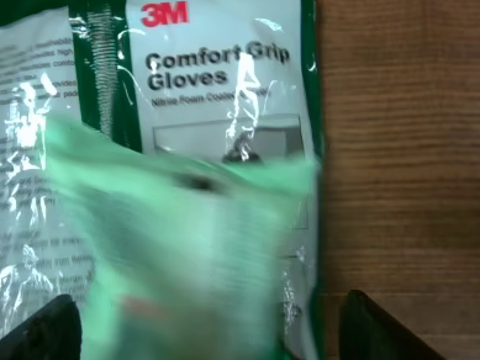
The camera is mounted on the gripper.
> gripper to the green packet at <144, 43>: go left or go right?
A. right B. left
B. left
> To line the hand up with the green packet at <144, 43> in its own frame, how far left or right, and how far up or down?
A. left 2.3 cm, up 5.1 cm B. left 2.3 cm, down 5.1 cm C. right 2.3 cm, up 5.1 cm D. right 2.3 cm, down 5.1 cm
A. left 2.3 cm, up 5.1 cm
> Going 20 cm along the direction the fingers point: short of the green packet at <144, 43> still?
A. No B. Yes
A. No
